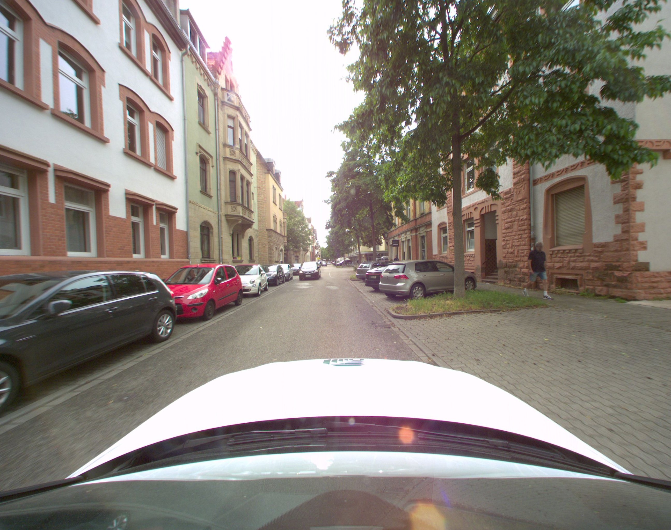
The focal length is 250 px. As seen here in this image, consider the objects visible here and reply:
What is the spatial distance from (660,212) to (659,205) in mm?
224

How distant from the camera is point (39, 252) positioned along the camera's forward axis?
5883 mm

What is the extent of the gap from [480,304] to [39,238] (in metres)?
11.1

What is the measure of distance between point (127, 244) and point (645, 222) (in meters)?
15.7

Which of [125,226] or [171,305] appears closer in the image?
[171,305]

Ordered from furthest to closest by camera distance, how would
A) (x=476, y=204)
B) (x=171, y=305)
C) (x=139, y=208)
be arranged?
(x=476, y=204) → (x=139, y=208) → (x=171, y=305)

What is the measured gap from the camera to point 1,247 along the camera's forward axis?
5.50 m

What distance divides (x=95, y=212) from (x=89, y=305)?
5.80 m

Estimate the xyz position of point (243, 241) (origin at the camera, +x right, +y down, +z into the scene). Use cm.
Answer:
(-743, -168, 1937)

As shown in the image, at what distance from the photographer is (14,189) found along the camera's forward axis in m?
5.58

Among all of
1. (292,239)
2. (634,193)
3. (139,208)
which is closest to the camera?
(634,193)

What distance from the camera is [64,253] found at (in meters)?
6.34

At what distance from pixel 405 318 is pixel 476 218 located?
9854mm

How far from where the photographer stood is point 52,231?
240 inches

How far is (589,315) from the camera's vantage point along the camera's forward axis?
5605mm

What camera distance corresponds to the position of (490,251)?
13476 millimetres

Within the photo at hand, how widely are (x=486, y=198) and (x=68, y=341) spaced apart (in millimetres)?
14980

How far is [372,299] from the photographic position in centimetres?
1003

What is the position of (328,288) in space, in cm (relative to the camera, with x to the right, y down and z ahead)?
(-68, 141, 1444)

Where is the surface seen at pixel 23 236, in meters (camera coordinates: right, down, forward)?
(-7.22, -0.61, 5.73)

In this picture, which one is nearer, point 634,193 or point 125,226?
point 634,193

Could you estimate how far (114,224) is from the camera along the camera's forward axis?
7870mm

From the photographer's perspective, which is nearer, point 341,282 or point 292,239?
point 341,282
